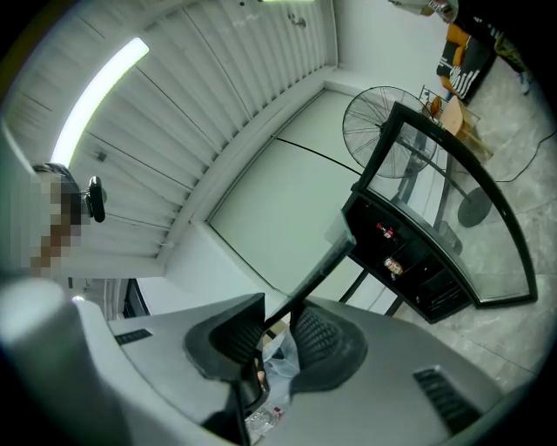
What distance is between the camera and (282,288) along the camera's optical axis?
1394 mm

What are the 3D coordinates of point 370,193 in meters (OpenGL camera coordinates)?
(0.369, 0.127, -0.458)

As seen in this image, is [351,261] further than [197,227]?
No

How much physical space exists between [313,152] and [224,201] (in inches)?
56.34

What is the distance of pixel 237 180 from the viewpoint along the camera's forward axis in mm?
1826

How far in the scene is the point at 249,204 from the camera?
1.707m

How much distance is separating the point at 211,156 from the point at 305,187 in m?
1.363

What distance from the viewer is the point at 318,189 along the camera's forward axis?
4.860ft

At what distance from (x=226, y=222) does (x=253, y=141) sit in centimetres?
122.6

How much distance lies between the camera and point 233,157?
1.649 m

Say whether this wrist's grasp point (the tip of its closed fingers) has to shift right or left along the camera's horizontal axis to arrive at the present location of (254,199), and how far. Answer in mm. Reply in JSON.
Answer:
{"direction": "left", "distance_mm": 312}

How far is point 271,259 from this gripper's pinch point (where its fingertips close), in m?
1.427

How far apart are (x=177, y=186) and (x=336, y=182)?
201.1cm

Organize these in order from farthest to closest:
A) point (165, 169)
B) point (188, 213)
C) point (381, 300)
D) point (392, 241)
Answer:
point (188, 213) > point (165, 169) > point (381, 300) > point (392, 241)

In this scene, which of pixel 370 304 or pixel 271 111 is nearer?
pixel 370 304

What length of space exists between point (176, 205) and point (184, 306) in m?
1.496

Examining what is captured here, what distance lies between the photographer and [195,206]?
5.440ft

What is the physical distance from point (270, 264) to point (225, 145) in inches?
69.09

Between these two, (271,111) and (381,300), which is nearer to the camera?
(381,300)

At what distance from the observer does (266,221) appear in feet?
5.223

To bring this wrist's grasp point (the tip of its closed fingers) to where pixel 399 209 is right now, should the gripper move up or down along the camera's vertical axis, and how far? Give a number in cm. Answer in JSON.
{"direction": "up", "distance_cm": 11.5}

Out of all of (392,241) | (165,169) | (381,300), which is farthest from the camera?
(165,169)

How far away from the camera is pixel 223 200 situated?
6.028 feet

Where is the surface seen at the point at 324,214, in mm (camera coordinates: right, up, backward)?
(508, 117, -1415)

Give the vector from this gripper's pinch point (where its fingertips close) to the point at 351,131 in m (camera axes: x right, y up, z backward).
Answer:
(0.599, 0.815, -0.752)

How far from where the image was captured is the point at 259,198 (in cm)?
168.0

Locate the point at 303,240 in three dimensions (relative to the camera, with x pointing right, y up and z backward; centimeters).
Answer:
(27.3, -17.3, -143.0)
